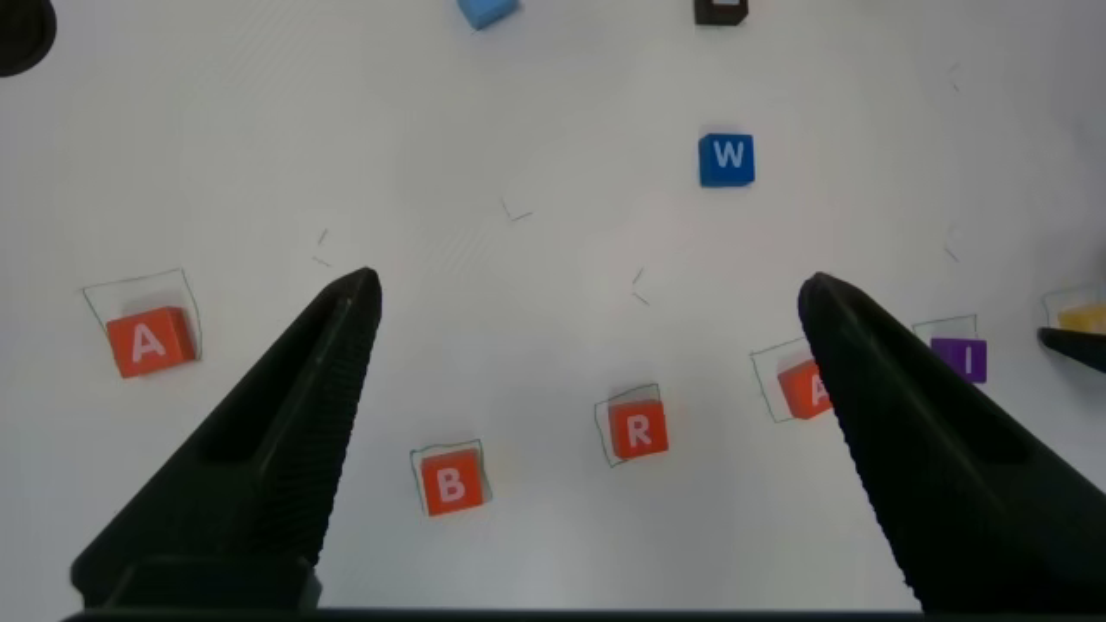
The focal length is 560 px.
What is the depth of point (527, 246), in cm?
32.8
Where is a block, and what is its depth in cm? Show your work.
Location: (147, 336)
Endpoints: (144, 314), (158, 371)
Span in the image = √((158 − 144)² + (371 − 314)²) = 59 px
Real span ≈ 2.9 cm
Depth = focal length × real span / span in the image = 560 × 2.9 / 59 = 27.5 cm
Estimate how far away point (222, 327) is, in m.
0.30
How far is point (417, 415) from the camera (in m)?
0.31
